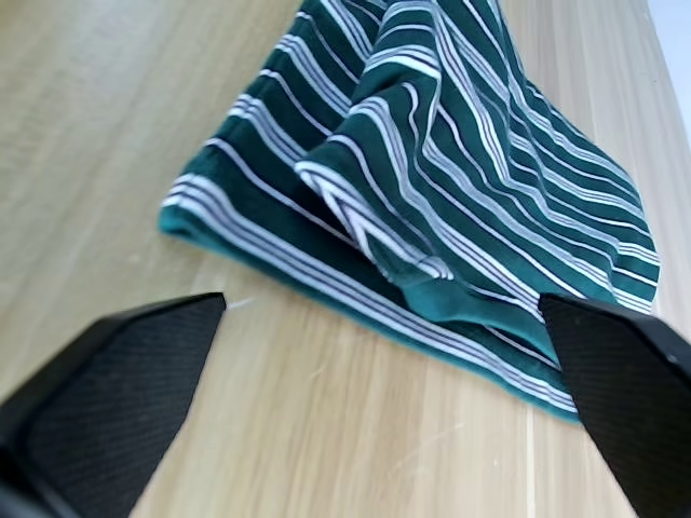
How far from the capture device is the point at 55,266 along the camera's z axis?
0.305 feet

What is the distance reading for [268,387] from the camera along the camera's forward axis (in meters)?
0.118

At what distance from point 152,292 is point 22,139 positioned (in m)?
0.058

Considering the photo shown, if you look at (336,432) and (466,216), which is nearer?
(336,432)

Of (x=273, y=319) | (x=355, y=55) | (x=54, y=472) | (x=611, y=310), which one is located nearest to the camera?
(x=54, y=472)

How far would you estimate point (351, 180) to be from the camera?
0.403 feet

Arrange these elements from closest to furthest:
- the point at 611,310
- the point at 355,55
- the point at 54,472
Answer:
the point at 54,472, the point at 611,310, the point at 355,55

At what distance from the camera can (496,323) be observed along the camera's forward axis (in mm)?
171

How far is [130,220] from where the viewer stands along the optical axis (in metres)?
0.105

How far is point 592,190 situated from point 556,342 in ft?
0.834

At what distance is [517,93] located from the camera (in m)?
0.251

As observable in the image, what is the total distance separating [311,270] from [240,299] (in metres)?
0.028

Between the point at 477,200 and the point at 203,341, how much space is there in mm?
167

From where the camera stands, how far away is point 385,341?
14.6cm

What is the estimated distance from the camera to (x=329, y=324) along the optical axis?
13.4 centimetres

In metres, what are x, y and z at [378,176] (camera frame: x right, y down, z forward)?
(0.010, -0.041, 0.132)

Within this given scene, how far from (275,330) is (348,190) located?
0.193 feet

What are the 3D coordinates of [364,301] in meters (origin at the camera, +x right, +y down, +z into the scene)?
(0.005, 0.010, 0.138)

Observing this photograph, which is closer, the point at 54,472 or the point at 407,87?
the point at 54,472

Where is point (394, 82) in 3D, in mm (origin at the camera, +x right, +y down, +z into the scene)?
(19, -89, 149)

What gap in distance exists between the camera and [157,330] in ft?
0.218

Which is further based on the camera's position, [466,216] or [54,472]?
[466,216]

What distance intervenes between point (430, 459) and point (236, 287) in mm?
114
